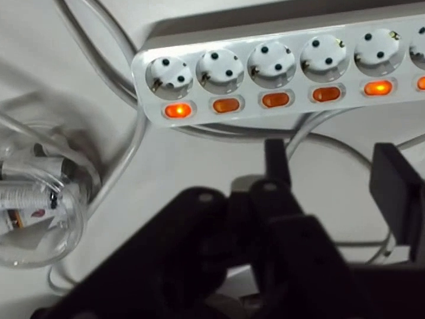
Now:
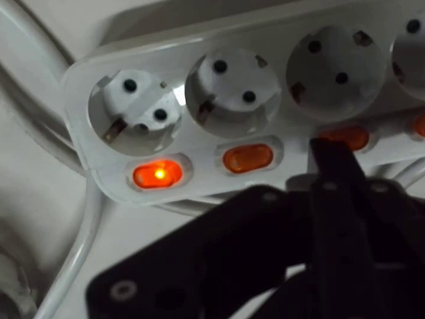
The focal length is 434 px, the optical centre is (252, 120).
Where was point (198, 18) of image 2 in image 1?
[204, 26]
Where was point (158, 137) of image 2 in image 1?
[178, 90]
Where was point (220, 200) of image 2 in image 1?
[208, 128]
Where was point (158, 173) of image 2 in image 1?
[178, 110]
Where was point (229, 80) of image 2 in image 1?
[219, 63]
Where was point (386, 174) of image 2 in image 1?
[307, 118]
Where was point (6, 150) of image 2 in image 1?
[89, 91]
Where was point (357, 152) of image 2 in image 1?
[283, 106]
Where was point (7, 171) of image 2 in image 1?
[89, 103]
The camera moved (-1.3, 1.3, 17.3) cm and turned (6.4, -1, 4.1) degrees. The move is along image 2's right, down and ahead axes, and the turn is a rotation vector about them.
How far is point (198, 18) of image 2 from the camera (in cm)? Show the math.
Same point in image 1: (204, 26)
Lens distortion: small
With the camera's turn undone = (204, 26) rotated by (-6.4, 1, -4.1) degrees = (208, 79)
Shift in y = 79 - 18 = 61 px
Pixels from centre = 79 - 120 = -41 px
Depth = (focal length * move down - pixels from centre * move ahead) / shift = (434 * 1.3 - (-41) * 17.3) / 61 = (564.2 - (-709.3)) / 61 = 1273.5 / 61 = 20.9 cm
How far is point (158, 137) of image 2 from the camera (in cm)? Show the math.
Same point in image 1: (178, 90)
Lens distortion: small
With the camera's turn undone = (178, 90) rotated by (-6.4, 1, -4.1) degrees = (186, 144)
Shift in x = 186 - 158 = 28 px
Pixels from centre = 186 - 252 = -66 px
Depth = (focal length * move right - pixels from centre * move ahead) / shift = (434 * (-1.3) - (-66) * 17.3) / 28 = (-564.2 - (-1141.8)) / 28 = 577.6 / 28 = 20.6 cm
